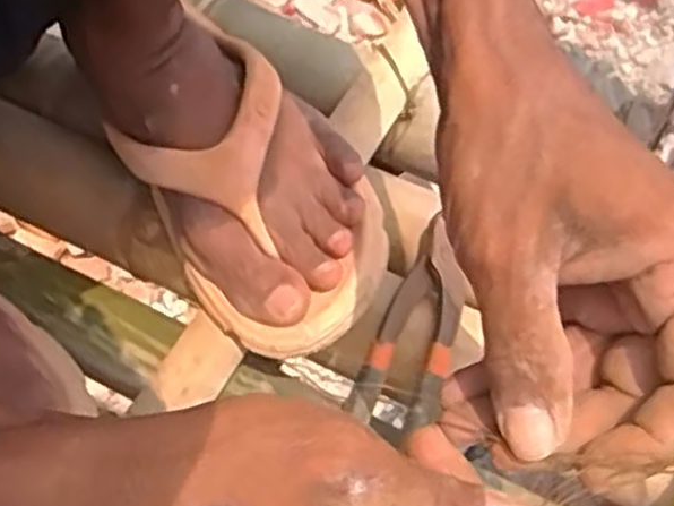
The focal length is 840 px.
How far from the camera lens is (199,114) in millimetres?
433

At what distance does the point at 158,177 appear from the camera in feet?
1.42

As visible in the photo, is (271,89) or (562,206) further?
(271,89)

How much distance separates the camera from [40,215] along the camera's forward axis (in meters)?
0.52

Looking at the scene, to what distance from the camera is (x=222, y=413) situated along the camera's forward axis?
227 mm

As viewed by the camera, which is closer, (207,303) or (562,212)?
(562,212)

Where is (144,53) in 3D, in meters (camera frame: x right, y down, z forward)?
(-0.095, -0.097, 0.420)

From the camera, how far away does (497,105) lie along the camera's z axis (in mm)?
250

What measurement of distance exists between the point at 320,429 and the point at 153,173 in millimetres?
244

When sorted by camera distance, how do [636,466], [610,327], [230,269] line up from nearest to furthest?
[636,466]
[610,327]
[230,269]

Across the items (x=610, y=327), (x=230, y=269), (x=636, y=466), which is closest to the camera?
(x=636, y=466)

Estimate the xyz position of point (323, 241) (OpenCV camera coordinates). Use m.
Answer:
(-0.007, -0.006, 0.433)

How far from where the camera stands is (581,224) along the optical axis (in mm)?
241

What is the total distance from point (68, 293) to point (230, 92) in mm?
149

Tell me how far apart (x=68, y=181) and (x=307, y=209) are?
0.506 feet

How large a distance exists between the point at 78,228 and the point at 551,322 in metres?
0.34

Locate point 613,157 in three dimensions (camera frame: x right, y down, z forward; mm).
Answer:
(78, -27, 239)

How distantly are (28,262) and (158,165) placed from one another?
0.12 metres

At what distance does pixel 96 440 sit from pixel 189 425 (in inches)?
1.00

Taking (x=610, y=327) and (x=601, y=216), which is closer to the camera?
(x=601, y=216)

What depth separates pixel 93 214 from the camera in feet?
1.63

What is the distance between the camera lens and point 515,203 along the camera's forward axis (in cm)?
24.2

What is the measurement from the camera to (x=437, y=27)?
11.05 inches
